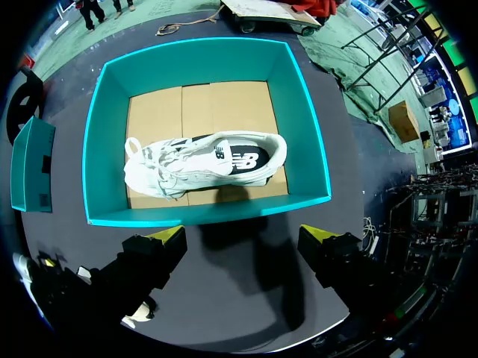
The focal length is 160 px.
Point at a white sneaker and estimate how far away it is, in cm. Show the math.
Pixel: (166, 168)
Opposite edges: (203, 136), (207, 186)
Apparent size = √((207 - 203)² + (186 - 136)²) = 50 px
Actual size ≈ 7.3 cm
Depth = focal length · actual size / apparent size = 160 · 7.3 / 50 = 23.4 cm
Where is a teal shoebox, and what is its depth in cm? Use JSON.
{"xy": [196, 61], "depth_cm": 25.2}
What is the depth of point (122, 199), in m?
0.258
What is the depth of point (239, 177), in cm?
21.6
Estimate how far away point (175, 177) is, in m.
0.220
